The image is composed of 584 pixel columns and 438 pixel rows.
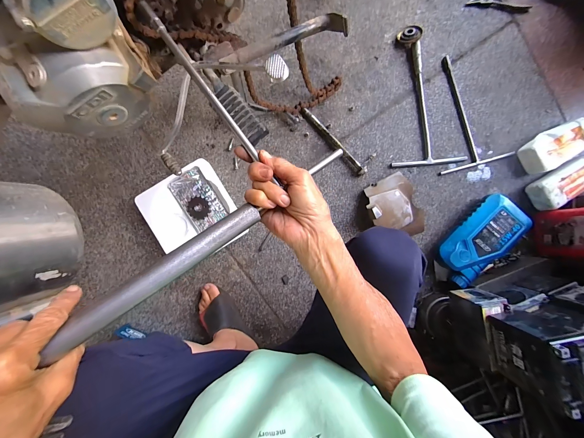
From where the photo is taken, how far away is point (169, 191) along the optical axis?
64.2 centimetres

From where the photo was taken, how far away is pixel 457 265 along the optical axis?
617 millimetres

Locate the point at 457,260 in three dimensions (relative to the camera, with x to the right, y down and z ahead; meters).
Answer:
(0.404, 0.102, 0.618)

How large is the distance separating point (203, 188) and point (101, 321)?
464 millimetres

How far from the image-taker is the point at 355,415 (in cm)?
25.7

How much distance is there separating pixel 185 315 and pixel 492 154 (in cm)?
92.8

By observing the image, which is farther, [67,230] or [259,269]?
[259,269]

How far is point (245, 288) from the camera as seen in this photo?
0.68 meters

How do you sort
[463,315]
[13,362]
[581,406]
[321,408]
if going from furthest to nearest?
[463,315] → [581,406] → [321,408] → [13,362]

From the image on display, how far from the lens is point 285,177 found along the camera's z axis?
27.5 centimetres

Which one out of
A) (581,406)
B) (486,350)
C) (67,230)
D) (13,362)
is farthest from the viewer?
(486,350)

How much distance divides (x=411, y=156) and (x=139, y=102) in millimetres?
622

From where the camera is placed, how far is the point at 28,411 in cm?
17.3

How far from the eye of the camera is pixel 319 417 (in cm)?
25.3

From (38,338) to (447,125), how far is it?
2.782 ft

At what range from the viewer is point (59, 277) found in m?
0.34

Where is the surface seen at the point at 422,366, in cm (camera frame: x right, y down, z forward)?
(15.6, 17.6, 30.2)

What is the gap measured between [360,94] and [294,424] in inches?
27.93

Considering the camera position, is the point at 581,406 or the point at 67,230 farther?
the point at 581,406

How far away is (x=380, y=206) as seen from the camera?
0.62 metres

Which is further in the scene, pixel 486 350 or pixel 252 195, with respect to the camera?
pixel 486 350

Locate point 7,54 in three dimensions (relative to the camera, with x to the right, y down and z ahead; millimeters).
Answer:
(-290, -167, 258)

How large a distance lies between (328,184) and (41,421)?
615mm
